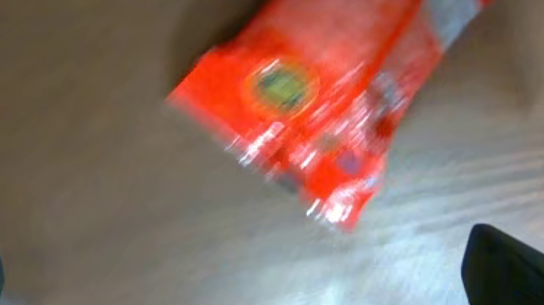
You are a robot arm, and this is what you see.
fingertip approach distance the bag located at (300, 92) (mm) ... 123
lateral correction for the bag located at (300, 92) (mm; positive means left) ... -30
